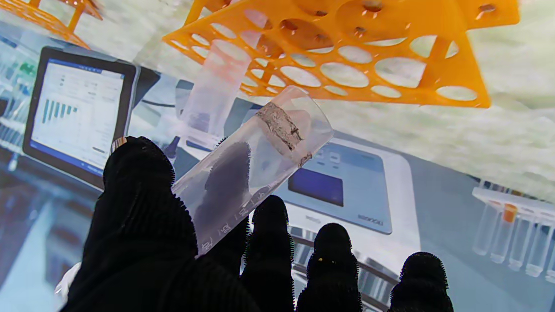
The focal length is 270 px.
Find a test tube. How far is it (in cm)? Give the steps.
Location: (509, 214)
Opposite edges: (495, 262), (511, 205)
Size in the image = sqrt((511 - 495)^2 + (262 - 205)^2) = 59 px
True size: about 13.1 cm
Depth = focal length * true size / size in the image = 270 * 13.1 / 59 = 59.9 cm
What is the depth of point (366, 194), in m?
0.63
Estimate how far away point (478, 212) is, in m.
0.60
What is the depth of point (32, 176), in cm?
82.7
